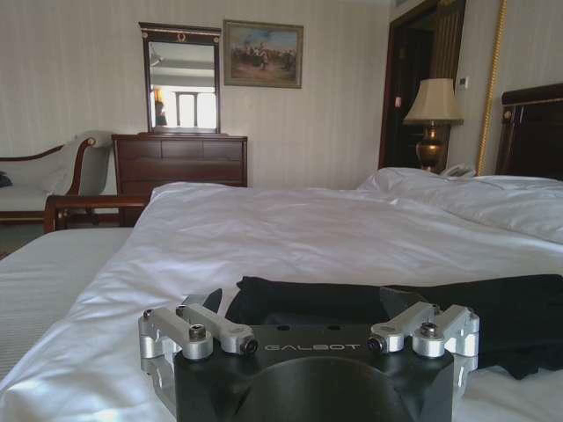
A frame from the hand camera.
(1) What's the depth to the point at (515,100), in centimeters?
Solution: 210.8
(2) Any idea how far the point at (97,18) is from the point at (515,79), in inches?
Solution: 134.7
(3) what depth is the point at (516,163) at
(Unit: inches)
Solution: 84.4
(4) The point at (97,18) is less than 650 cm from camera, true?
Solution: yes
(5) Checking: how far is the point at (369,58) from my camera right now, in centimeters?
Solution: 372.1
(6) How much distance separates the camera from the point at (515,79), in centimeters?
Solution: 219.1
